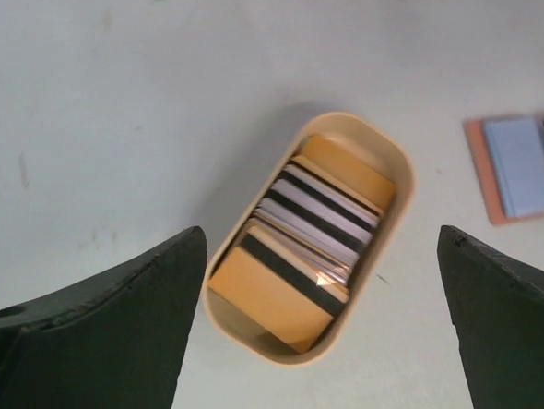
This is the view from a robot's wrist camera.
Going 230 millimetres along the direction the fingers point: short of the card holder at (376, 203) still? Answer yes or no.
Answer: no
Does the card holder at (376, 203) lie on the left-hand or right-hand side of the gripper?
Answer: right
